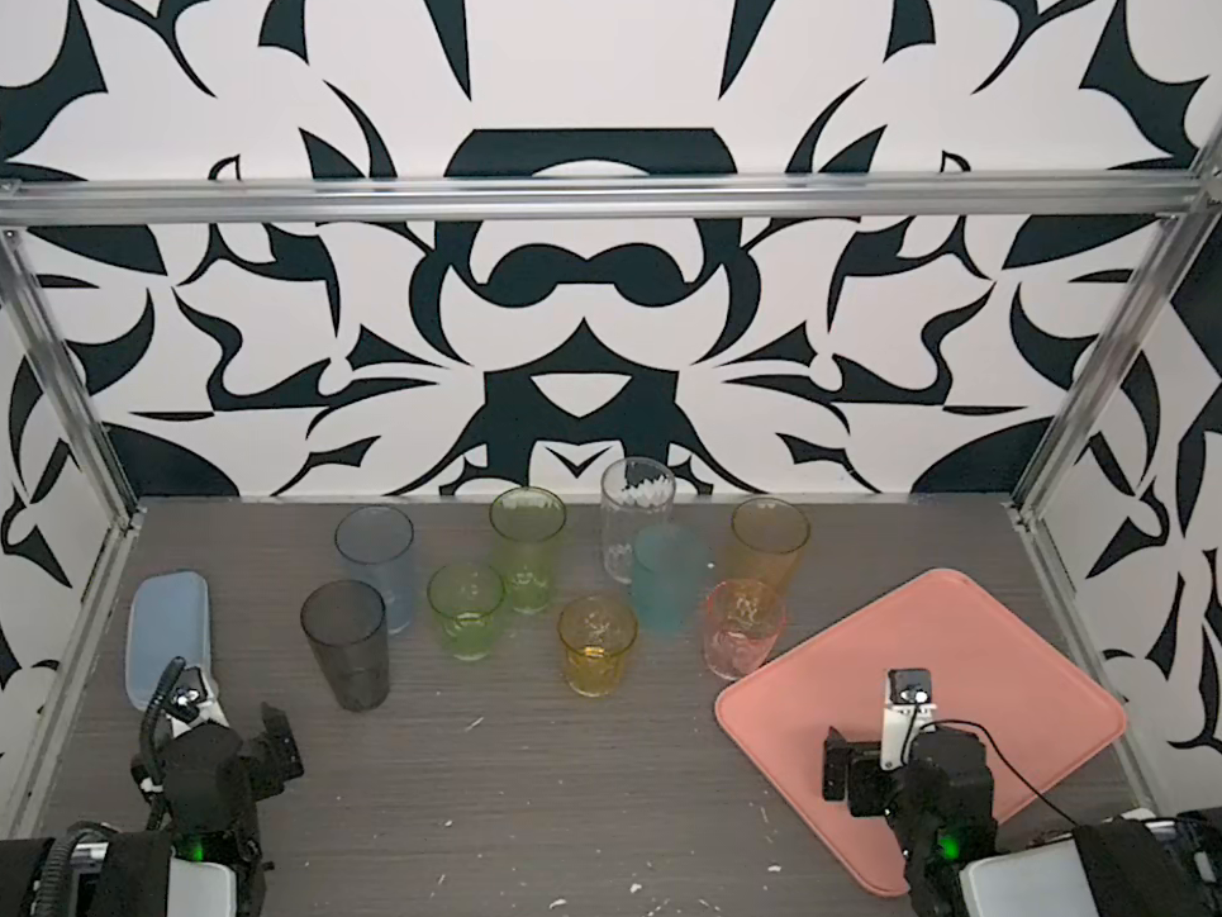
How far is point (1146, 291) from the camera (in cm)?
103.1
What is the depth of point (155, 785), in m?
0.718
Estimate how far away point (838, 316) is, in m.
1.092
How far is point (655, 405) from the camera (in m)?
1.184
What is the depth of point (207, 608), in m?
1.106
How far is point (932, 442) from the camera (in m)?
1.231
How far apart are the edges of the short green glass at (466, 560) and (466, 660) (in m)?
0.121
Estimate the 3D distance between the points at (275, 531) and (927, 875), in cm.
88.0
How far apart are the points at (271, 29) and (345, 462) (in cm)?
51.2
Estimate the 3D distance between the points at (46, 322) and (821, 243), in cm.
84.8
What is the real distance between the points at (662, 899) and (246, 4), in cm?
88.8
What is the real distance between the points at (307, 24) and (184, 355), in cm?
41.0
